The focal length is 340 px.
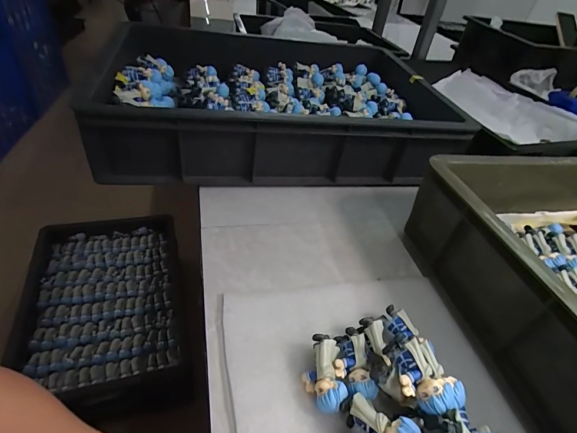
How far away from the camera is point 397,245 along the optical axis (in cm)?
47.5

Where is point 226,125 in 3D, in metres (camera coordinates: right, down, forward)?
(-0.081, -0.119, 0.442)

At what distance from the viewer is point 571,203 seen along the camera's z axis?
0.543 metres

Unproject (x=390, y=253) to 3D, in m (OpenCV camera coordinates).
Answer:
(0.139, 0.051, 0.459)

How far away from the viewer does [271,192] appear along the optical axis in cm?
53.2

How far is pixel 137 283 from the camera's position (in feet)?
3.370

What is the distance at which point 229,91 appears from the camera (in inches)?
24.97

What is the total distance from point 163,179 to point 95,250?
766 millimetres

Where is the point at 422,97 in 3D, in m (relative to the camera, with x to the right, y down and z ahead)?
(0.277, -0.245, 0.696)

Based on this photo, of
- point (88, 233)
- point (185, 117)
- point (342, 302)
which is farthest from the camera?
point (88, 233)

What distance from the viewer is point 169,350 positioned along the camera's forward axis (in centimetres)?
88.4

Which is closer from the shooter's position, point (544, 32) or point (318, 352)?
point (318, 352)

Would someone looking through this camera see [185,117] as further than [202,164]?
No

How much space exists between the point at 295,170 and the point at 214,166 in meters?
0.124

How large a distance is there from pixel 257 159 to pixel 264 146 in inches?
1.02

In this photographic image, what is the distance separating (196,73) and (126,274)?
66.6 centimetres

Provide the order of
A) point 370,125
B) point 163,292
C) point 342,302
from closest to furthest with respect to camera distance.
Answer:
point 342,302, point 370,125, point 163,292

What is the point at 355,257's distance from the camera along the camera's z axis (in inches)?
17.94

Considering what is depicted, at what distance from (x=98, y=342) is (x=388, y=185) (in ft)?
2.706

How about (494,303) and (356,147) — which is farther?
(356,147)

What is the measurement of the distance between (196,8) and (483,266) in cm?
201.6

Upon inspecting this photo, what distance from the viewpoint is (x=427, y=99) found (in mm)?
696

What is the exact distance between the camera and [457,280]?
17.65 inches
